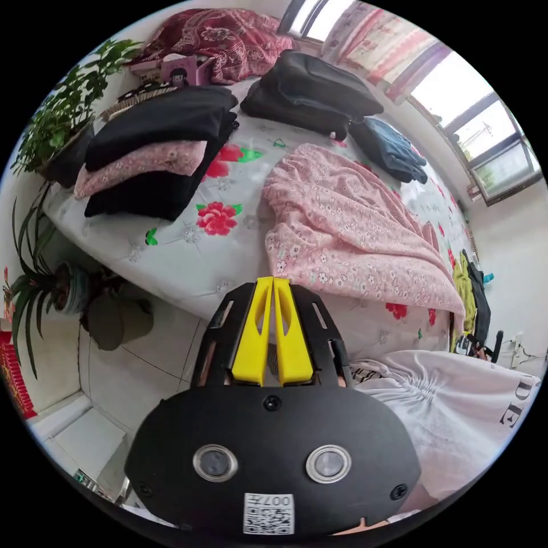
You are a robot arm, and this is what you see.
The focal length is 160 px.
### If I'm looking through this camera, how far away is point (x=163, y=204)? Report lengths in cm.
about 21.4 centimetres

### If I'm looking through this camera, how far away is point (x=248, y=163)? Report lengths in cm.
about 30.2 centimetres

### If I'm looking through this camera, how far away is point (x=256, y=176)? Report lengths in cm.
about 30.0 centimetres

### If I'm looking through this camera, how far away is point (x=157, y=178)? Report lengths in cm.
about 18.1 centimetres

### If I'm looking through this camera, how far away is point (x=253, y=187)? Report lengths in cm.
about 29.3 centimetres

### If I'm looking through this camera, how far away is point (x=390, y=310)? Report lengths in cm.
about 32.5 centimetres

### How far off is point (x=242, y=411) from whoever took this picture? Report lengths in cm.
about 4.3 centimetres

